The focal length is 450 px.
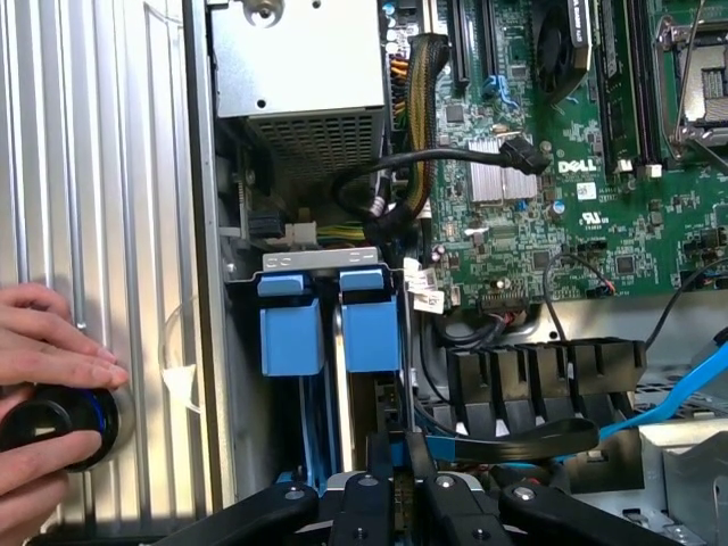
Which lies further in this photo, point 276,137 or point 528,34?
point 528,34

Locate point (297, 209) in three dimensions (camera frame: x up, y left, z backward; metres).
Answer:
(0.044, 0.042, -0.287)

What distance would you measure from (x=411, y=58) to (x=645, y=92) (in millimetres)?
183

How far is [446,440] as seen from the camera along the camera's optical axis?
0.511 ft

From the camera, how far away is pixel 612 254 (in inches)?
12.21

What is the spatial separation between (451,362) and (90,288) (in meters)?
0.272

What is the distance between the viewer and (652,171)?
0.956ft

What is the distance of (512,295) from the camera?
308mm

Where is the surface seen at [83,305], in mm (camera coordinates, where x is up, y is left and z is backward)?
(-21, 211, -334)

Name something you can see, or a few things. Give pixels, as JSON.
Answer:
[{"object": "blue cable", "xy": [683, 388]}]

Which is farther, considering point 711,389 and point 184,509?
point 184,509

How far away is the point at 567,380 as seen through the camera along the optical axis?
233mm

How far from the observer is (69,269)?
0.335 meters

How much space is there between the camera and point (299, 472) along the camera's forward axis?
0.682ft

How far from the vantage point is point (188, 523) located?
0.327m

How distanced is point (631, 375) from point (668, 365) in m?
0.120

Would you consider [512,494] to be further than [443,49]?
No

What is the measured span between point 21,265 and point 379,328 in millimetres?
313
